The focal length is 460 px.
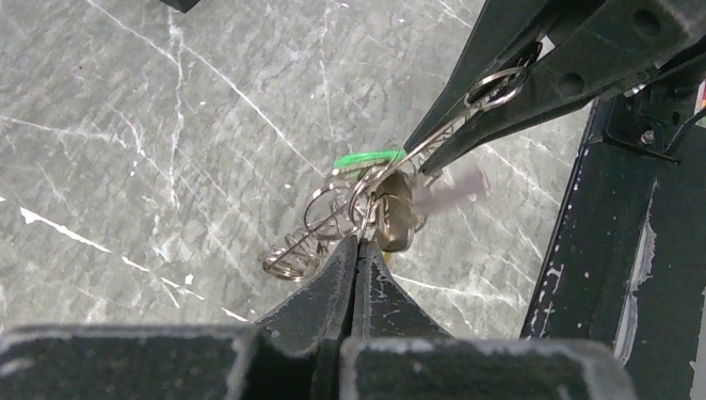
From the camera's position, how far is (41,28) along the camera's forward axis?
0.523 meters

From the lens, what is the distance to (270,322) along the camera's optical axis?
0.084 m

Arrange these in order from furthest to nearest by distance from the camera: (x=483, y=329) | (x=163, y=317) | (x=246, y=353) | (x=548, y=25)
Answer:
(x=163, y=317)
(x=483, y=329)
(x=548, y=25)
(x=246, y=353)

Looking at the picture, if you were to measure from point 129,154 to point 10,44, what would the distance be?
22.0 cm

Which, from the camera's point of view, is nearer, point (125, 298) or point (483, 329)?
point (483, 329)

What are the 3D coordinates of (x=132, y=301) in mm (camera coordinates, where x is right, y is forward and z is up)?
(-174, 375, -80)

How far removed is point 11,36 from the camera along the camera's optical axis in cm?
52.0

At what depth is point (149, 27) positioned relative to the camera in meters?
0.511

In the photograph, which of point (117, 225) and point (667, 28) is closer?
point (667, 28)

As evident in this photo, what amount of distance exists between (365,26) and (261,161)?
0.623 ft

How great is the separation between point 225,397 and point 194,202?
0.399 metres

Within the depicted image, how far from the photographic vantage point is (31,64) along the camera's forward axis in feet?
1.635

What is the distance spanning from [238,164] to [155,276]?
4.61 inches

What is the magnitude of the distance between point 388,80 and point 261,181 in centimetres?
16.0

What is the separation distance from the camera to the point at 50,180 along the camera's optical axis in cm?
43.2

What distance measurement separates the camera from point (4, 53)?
20.02 inches

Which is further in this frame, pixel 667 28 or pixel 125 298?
pixel 125 298

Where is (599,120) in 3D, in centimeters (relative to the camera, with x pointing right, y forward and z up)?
(22.9, 41.0, 7.4)

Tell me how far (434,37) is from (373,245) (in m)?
0.393

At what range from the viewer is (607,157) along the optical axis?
39.3 cm

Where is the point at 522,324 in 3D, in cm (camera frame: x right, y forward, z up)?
(12.8, 34.2, -9.5)

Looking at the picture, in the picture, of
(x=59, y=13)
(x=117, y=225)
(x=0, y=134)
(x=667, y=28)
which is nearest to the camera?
(x=667, y=28)

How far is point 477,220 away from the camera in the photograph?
38.1 cm
